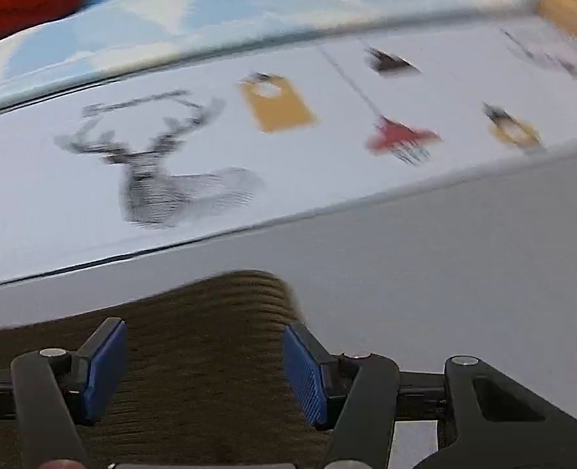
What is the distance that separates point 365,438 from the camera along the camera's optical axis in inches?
2.71

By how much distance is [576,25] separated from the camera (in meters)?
0.65

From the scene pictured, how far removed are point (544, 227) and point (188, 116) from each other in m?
0.39

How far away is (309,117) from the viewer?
516 millimetres

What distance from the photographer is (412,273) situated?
1.201ft

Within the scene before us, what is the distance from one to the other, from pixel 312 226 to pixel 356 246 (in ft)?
0.14

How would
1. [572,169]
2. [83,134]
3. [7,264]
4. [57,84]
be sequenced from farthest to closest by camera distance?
1. [57,84]
2. [83,134]
3. [572,169]
4. [7,264]

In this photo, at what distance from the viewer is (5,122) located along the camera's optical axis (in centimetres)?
54.7

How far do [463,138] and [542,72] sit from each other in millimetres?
232

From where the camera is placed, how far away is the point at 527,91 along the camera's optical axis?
1.812 ft

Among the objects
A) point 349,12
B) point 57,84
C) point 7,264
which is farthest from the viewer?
point 349,12

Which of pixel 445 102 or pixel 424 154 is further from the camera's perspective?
pixel 445 102

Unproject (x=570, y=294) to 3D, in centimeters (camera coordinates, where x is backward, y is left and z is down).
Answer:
(-34.1, -22.7, 4.9)

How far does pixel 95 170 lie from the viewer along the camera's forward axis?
1.532 feet

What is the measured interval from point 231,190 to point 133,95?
23.3 cm

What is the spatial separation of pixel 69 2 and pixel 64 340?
72.5 cm

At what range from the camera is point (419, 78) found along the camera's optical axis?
0.57 m

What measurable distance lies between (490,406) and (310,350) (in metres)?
0.04

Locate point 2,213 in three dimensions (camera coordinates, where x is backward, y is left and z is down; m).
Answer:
(-0.426, 0.282, -0.019)

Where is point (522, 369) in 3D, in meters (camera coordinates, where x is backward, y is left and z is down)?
(-0.302, -0.164, 0.092)

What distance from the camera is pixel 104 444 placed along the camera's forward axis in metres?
0.26

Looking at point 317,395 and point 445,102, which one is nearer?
point 317,395

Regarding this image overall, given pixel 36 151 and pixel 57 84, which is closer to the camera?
pixel 36 151
